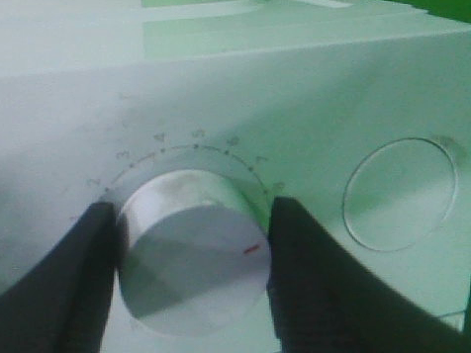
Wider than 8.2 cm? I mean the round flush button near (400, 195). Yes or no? No
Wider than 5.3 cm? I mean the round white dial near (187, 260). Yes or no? No
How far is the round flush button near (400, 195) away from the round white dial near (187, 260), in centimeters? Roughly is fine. About 6 cm
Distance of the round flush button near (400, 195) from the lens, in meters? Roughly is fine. About 0.13 m
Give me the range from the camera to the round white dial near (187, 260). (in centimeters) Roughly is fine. About 11 cm
